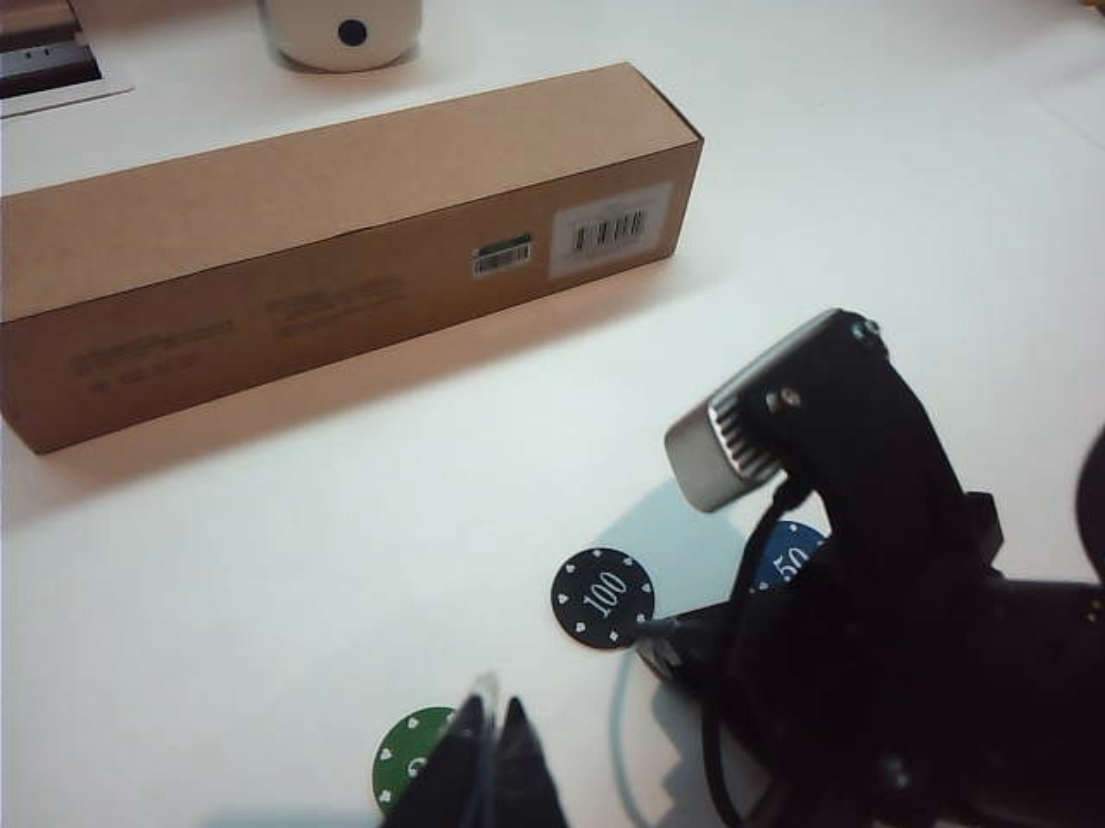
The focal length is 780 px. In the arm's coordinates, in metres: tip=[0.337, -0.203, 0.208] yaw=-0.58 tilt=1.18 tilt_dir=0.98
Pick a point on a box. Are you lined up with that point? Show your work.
Box: pixel (328, 240)
Where the gripper would land if lowered vertically: below the image
Gap right in the image ~ -0.078 m
Gap up in the image ~ 0.201 m
Image right, in the arm's axes = (cos(yaw), sin(yaw)) = (cos(-0.58), sin(-0.58)) = (0.836, -0.548)
Image up, in the arm's axes = (-sin(yaw), cos(yaw)) = (0.548, 0.836)
Move = gap right * image right + gap up * image up = -0.078 * (0.836, -0.548) + 0.201 * (0.548, 0.836) = (0.045, 0.211) m
Target = tip + move = (0.337, -0.203) + (0.045, 0.211) = (0.382, 0.008) m
Distance to move = sqrt(0.045**2 + 0.211**2) = 0.216 m
Lined up (within 0.02 m)? 0.216 >= 0.02, so no
